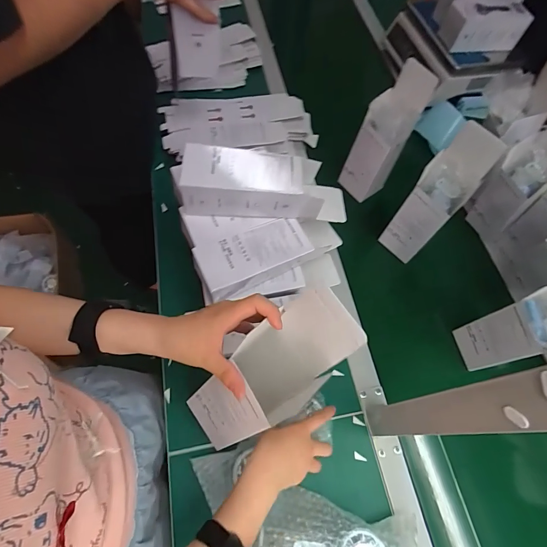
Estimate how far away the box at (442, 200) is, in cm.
56.2
